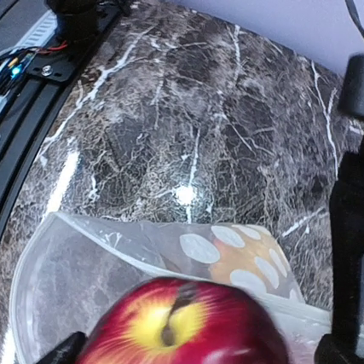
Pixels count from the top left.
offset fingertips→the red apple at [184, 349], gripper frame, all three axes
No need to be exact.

Left 0.00 m, up 0.02 m, back 0.01 m.

